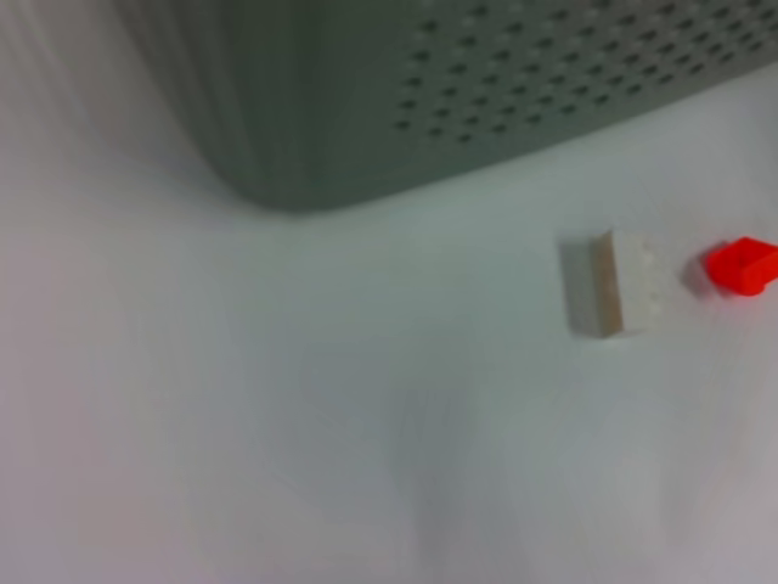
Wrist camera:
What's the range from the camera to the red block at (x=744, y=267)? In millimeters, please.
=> 228 millimeters.
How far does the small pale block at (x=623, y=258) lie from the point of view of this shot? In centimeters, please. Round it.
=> It's 22 centimeters away.
